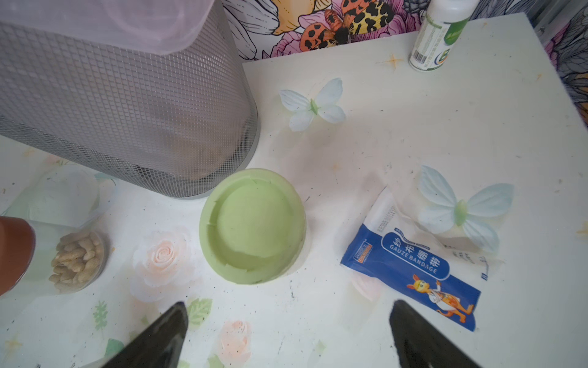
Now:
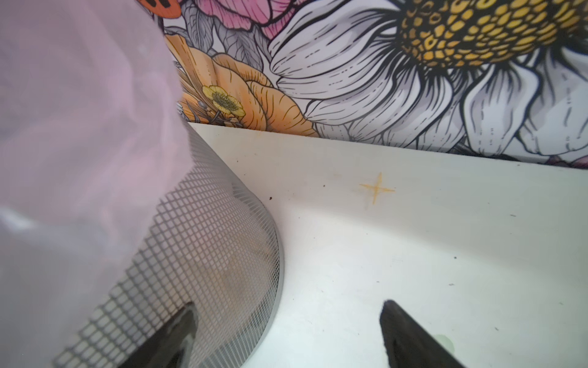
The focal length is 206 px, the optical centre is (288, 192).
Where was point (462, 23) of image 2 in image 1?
out of view
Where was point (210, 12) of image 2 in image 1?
out of view
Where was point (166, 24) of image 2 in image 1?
out of view
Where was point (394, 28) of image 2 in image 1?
out of view
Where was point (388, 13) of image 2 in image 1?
out of view
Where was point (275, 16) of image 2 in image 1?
out of view
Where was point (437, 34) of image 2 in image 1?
out of view
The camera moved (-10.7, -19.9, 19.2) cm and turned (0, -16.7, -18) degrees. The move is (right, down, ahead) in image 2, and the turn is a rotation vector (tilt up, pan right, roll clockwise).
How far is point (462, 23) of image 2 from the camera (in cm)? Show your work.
Same point in image 1: out of view, so can't triangulate
Depth by eye ≈ 12.8 cm
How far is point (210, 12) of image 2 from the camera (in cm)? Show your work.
Same point in image 1: out of view, so can't triangulate
Depth by eye ≈ 18.1 cm
